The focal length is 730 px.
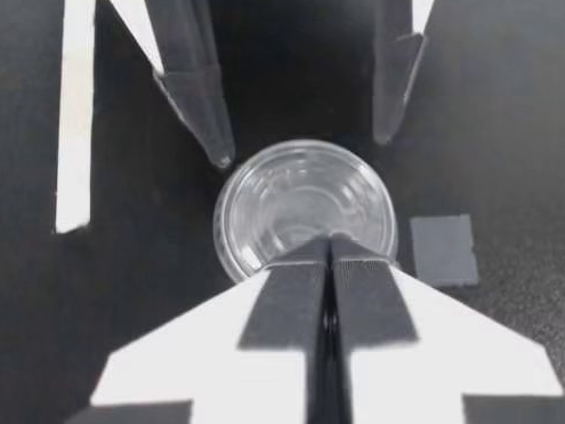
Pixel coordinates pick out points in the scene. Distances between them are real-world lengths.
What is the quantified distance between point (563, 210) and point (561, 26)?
0.216ft

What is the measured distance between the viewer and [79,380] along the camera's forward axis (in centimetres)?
19.6

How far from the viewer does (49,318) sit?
20.1 cm

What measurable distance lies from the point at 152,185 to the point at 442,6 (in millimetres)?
112

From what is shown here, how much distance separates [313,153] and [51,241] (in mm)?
77

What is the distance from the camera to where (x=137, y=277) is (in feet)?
0.675

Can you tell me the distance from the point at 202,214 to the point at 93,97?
0.162 ft

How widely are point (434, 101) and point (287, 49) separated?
0.049m

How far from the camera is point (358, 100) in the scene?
0.743 feet

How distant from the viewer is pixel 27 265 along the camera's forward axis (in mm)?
206

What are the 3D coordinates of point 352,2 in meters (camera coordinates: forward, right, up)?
(0.239, 0.023, 0.069)

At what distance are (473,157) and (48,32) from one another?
0.136m

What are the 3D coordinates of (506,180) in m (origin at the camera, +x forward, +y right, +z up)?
(0.220, 0.069, 0.010)

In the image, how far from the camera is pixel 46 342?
7.84 inches

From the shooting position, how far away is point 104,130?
22.0 cm

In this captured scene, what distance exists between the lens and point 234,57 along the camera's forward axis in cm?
23.0

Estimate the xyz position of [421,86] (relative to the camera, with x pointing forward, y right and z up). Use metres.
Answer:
(0.229, 0.044, 0.040)

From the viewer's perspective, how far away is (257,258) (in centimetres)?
19.9
